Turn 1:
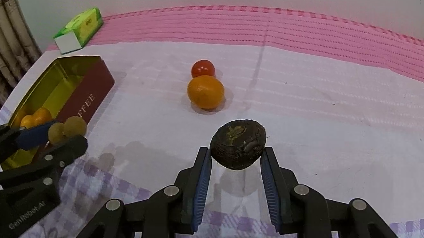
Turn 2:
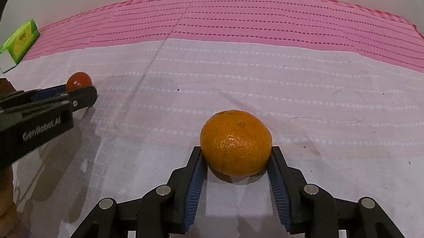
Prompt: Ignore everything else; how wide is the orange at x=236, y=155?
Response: 0.042 metres

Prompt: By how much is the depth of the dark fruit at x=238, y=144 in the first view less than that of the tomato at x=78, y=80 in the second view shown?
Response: 0.036 metres

